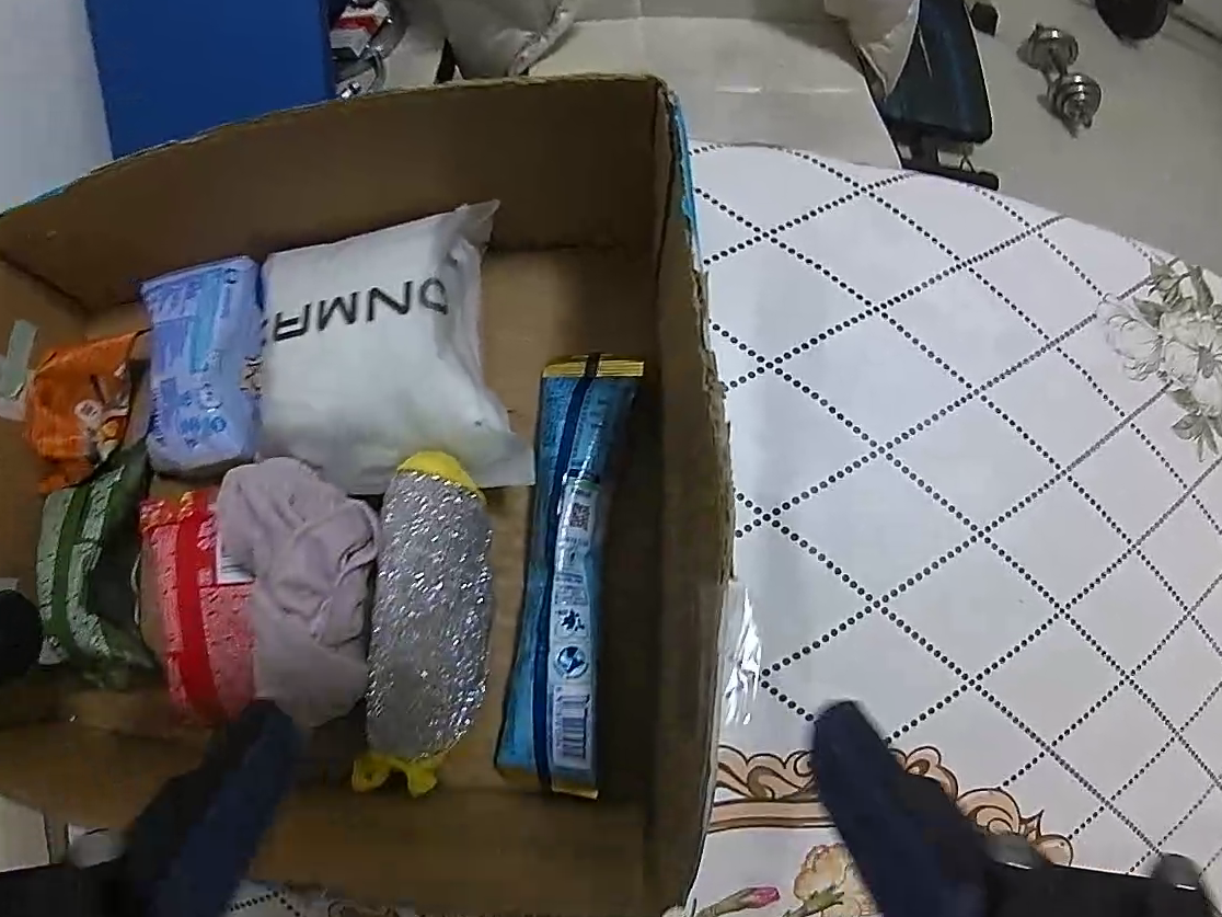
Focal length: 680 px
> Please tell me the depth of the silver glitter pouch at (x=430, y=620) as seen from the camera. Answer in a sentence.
Along the camera's viewing axis, the silver glitter pouch at (x=430, y=620) is 23.1 centimeters out.
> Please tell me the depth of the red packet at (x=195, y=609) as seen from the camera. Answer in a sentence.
Along the camera's viewing axis, the red packet at (x=195, y=609) is 24.9 centimeters out.
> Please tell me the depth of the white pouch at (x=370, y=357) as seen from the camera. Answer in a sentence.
Along the camera's viewing axis, the white pouch at (x=370, y=357) is 23.1 centimeters out.
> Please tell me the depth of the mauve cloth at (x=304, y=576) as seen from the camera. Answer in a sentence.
Along the camera's viewing axis, the mauve cloth at (x=304, y=576) is 22.7 centimeters out.
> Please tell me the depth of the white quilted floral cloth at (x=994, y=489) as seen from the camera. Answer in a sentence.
Along the camera's viewing axis, the white quilted floral cloth at (x=994, y=489) is 26.2 centimeters out.
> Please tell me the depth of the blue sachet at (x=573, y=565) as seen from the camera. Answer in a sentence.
Along the camera's viewing axis, the blue sachet at (x=573, y=565) is 24.9 centimeters out.
